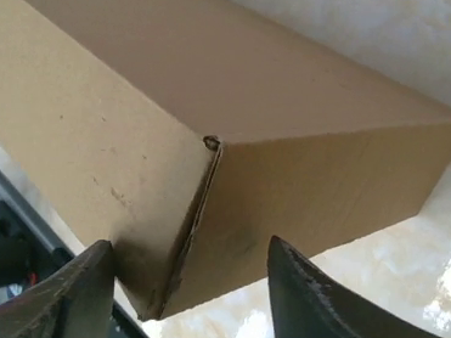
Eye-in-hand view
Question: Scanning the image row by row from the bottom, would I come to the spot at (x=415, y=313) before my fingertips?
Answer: Yes.

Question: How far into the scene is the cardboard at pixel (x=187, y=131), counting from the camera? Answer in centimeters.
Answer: That's 11.6 centimeters.

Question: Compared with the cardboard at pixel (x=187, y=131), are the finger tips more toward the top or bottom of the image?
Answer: The finger tips are closer to the bottom edge than the cardboard at pixel (x=187, y=131).

